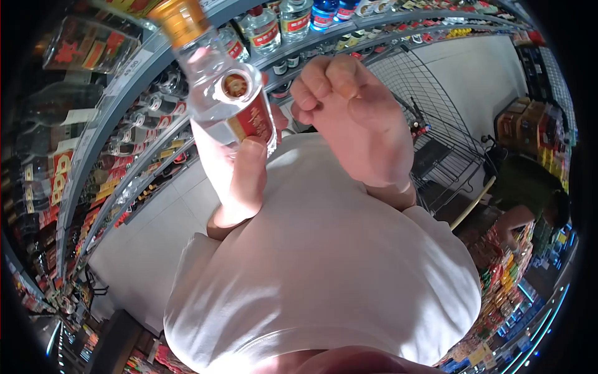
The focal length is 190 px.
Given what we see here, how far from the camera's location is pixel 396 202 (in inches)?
11.20

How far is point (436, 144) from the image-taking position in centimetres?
79.7

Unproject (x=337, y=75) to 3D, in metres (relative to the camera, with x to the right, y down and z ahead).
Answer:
(0.031, -0.076, 0.109)

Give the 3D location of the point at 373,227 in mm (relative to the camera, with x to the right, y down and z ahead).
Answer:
(106, 49, 227)

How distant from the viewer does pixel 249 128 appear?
12.2cm

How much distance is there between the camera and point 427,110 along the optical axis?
0.798 meters

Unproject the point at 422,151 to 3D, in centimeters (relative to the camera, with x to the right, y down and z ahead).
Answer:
(70.6, -19.9, 83.9)

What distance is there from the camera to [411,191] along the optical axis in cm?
30.1

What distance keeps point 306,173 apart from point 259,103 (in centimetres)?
24.8

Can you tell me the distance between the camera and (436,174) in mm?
713

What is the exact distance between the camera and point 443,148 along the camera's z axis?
2.487ft

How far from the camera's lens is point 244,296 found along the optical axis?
18.2cm

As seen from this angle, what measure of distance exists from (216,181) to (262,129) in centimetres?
7.4

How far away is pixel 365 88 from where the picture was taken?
128mm
